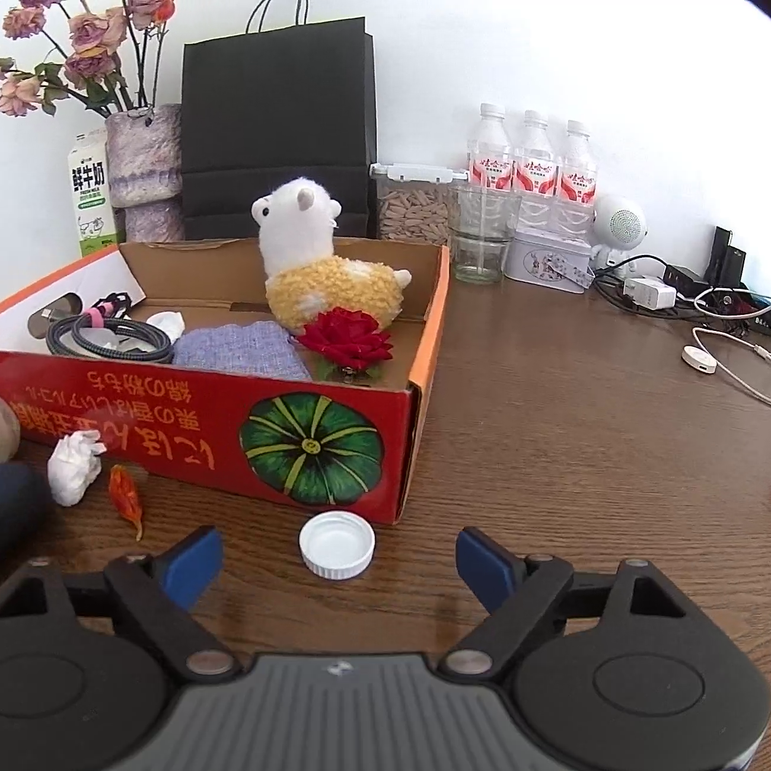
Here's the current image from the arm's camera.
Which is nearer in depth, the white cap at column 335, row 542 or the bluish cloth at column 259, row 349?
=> the white cap
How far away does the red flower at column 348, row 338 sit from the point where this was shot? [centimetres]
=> 28.2 centimetres
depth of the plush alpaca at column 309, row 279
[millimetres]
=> 311 millimetres
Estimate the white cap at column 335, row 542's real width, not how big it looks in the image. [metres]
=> 0.030 metres
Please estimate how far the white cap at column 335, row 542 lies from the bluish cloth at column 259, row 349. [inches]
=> 7.0 inches
